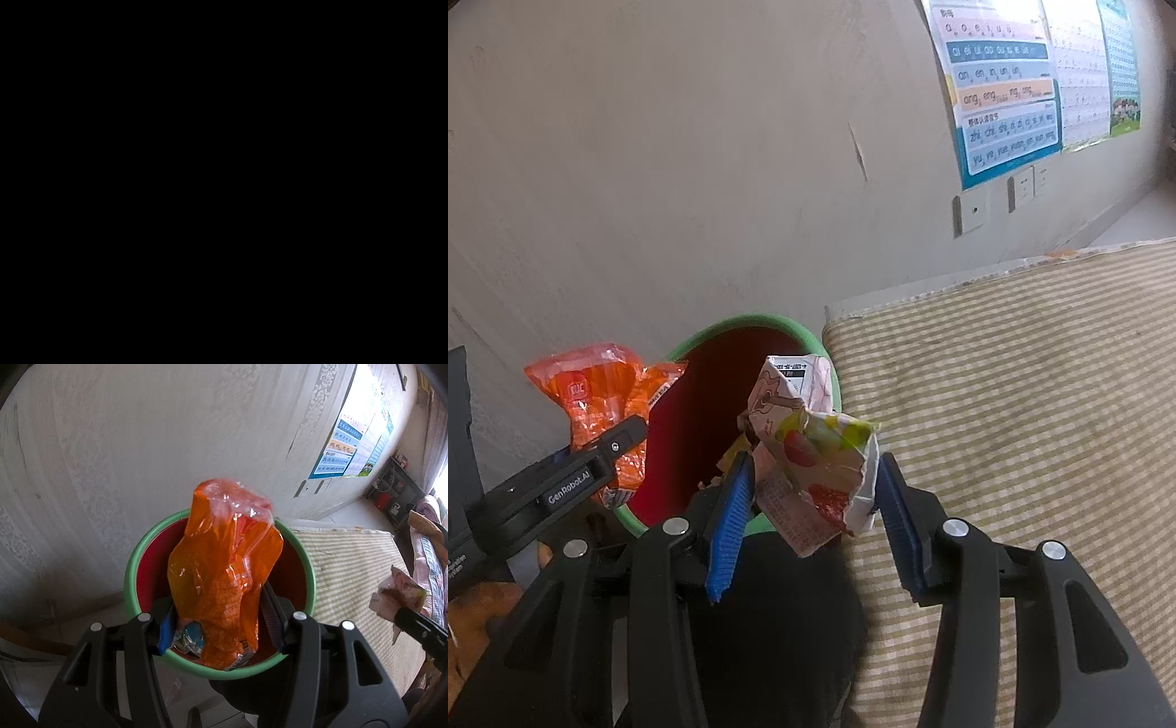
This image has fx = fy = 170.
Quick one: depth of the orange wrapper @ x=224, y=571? Approximately 3.3 inches
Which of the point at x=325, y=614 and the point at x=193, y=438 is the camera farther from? The point at x=193, y=438
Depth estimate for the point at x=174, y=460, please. Approximately 11.4 inches
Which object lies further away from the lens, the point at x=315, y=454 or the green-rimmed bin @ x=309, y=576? The point at x=315, y=454
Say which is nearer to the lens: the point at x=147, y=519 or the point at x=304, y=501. The point at x=147, y=519
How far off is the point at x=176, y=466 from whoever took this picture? Approximately 12.0 inches
